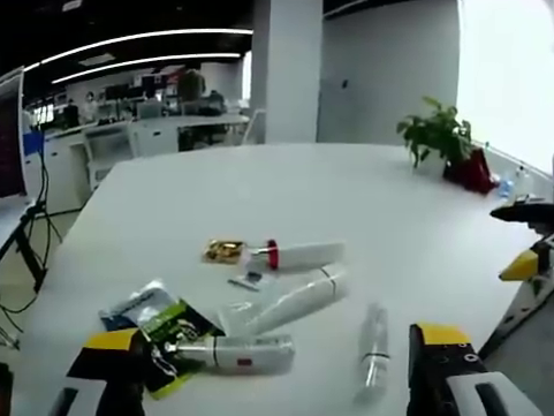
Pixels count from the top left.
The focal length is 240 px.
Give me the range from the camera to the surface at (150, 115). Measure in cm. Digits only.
355
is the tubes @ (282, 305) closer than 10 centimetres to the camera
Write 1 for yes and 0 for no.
0
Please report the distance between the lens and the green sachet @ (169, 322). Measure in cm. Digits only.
27
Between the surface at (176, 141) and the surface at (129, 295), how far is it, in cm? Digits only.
217
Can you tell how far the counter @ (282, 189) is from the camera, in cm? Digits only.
69
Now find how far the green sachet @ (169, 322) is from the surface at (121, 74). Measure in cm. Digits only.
563
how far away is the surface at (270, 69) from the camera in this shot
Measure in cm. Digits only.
258
